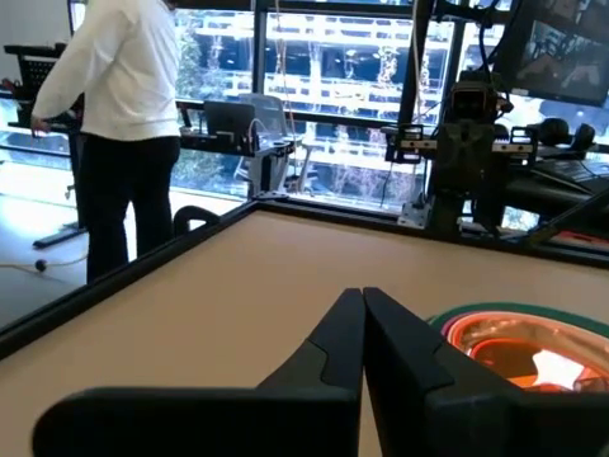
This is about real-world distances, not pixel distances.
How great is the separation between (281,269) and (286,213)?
0.847 feet

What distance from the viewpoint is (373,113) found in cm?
319.8

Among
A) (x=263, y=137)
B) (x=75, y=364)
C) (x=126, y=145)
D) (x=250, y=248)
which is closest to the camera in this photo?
(x=75, y=364)

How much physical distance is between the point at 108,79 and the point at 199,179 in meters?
2.220

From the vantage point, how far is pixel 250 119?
7.466 feet

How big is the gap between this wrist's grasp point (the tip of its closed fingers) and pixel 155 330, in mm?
361

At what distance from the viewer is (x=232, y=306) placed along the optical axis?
1.547ft

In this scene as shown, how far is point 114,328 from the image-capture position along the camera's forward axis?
0.419 m

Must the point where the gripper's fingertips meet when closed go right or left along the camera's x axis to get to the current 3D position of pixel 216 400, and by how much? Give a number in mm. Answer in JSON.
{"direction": "left", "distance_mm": 22}

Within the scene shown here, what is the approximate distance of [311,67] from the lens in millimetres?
3299

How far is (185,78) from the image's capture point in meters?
3.580

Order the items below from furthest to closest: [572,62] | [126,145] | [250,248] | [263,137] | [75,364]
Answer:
[263,137] → [126,145] → [572,62] → [250,248] → [75,364]

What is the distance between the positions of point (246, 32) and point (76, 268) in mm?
2236

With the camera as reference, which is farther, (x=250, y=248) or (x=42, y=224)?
(x=42, y=224)

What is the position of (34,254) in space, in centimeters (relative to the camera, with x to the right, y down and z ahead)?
(-163.7, 15.9, 254.3)

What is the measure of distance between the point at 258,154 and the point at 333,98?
1384 mm

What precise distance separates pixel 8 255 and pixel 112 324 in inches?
102.44

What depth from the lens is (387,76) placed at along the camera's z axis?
122.31 inches

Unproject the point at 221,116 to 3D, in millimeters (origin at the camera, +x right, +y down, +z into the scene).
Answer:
(-470, -638, 2360)

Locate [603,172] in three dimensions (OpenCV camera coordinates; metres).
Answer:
(0.789, -0.149, 1.045)

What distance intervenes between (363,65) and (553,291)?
9.586 ft

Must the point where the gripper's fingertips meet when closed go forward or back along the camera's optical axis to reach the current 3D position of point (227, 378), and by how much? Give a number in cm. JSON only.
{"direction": "forward", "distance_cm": 24.8}

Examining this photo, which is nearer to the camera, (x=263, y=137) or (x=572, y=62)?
(x=572, y=62)

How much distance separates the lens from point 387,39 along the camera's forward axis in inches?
120.37

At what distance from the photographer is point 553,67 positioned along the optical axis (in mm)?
1011

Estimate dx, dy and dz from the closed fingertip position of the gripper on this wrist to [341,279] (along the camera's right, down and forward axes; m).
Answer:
(0.037, 0.050, 0.446)

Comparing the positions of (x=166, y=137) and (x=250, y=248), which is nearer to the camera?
(x=250, y=248)
